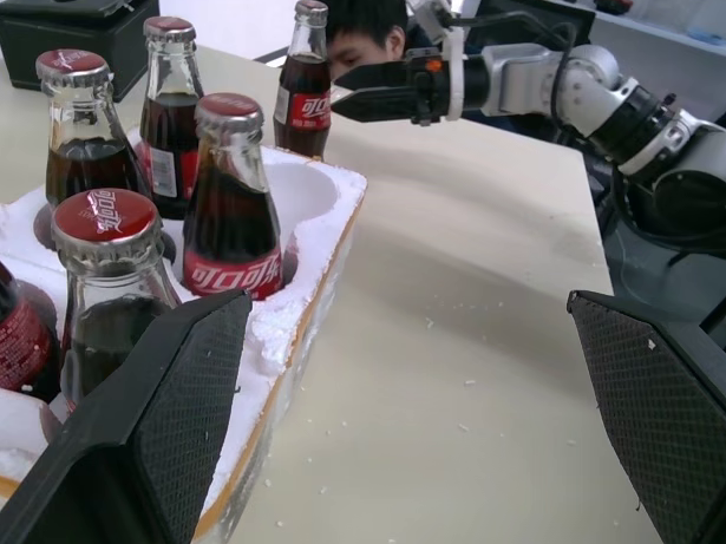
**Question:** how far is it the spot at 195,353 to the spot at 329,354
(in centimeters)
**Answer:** Approximately 26.5 cm

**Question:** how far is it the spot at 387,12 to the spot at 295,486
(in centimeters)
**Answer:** Approximately 79.0 cm

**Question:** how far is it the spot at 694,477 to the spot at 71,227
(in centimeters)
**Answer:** Approximately 14.7 cm

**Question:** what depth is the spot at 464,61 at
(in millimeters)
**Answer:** Approximately 401 mm

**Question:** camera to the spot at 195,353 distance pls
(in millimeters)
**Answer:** Approximately 73 mm

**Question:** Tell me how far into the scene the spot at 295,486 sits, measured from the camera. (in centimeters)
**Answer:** Approximately 26.1 cm

